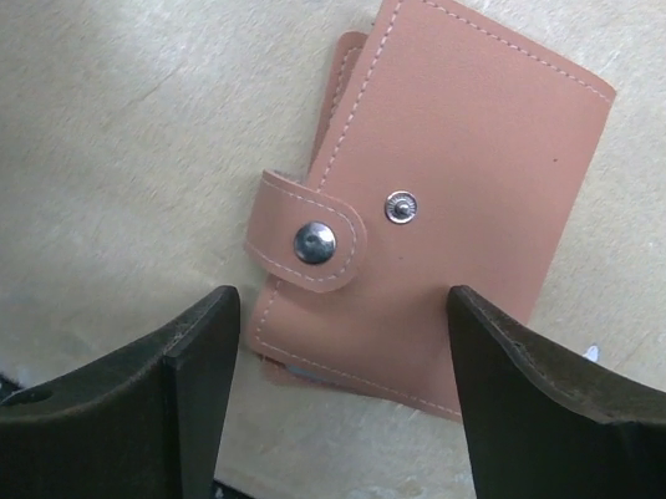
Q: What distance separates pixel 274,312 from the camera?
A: about 14.3 cm
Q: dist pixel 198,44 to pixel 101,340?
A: about 9.0 cm
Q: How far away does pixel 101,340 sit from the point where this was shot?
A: about 16.1 cm
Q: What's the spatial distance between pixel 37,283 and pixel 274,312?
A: about 7.1 cm
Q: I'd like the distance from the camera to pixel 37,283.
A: about 15.7 cm
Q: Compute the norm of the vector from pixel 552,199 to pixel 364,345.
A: about 6.5 cm
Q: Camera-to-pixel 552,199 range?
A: about 14.6 cm
